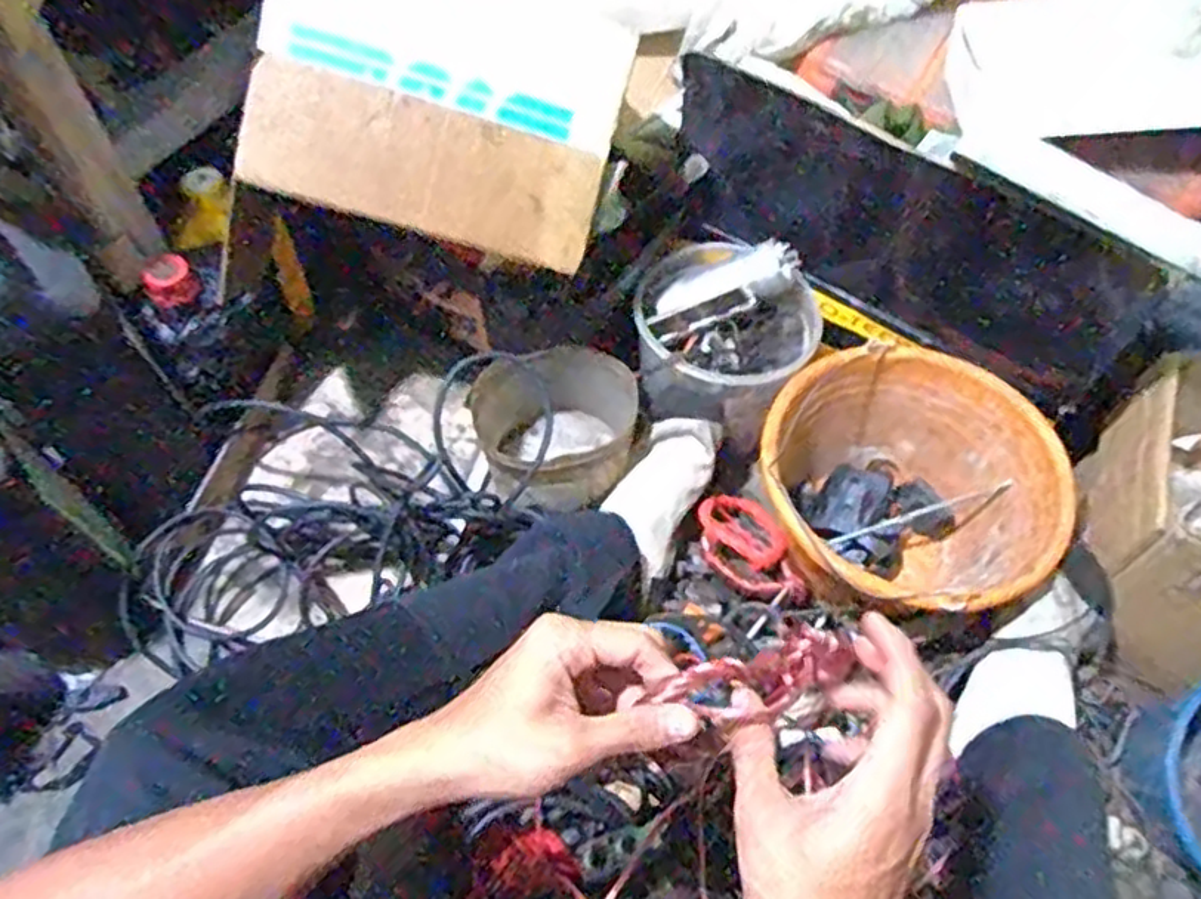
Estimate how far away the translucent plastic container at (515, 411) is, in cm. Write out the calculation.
Edges: (467, 403), (640, 403)
True size ≈ 17.2 cm
Apparent size = 640 − 467 = 173 px
Focal length ≈ 860 px
Distance from the camera = focal length × true size ÷ apparent size = 860 × 17.2 ÷ 173 = 85.5 cm
